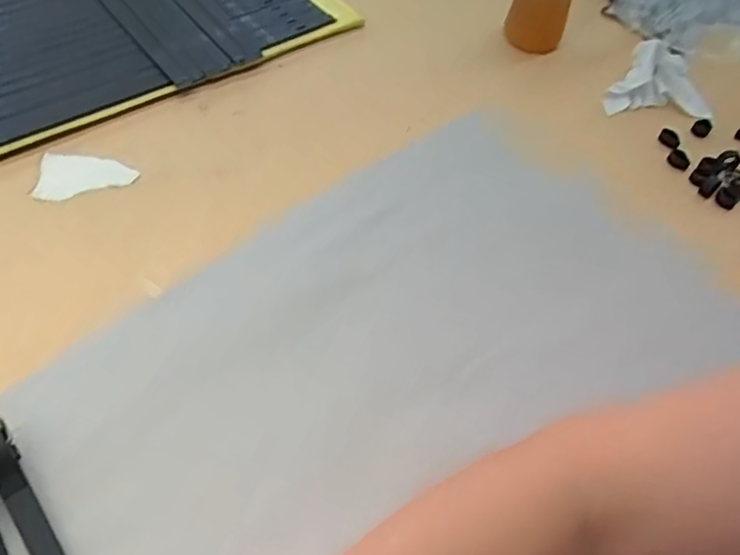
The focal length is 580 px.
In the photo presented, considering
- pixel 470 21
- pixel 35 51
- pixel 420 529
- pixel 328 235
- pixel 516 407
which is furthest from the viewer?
pixel 470 21

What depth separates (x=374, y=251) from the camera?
48.8cm

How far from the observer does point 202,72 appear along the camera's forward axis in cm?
59.0

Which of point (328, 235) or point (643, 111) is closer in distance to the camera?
point (328, 235)

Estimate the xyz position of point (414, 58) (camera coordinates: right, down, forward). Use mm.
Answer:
(65, -316, 844)

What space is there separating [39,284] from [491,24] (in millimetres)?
525

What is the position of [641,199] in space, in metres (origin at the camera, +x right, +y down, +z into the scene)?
(0.245, -0.070, 0.526)

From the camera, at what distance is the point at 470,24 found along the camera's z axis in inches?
26.82

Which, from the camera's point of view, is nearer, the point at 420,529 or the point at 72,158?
the point at 420,529

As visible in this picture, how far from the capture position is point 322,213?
48.7 cm

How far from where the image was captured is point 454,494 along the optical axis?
0.918 ft

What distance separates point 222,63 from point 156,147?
0.433 feet

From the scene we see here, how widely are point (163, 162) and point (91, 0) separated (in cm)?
27.5

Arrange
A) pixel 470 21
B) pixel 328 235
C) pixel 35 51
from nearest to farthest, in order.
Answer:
pixel 328 235, pixel 35 51, pixel 470 21

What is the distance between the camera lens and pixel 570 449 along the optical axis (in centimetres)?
26.5

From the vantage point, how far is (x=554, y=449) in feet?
0.882

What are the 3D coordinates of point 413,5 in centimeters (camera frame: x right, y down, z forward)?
(5.5, -34.4, 74.0)

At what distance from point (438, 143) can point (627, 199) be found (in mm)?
180

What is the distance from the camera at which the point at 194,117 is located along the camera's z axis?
1.847ft

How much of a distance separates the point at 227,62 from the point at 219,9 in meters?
0.090

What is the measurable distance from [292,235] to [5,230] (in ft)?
0.750

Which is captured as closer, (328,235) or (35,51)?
(328,235)

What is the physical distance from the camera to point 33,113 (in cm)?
53.4
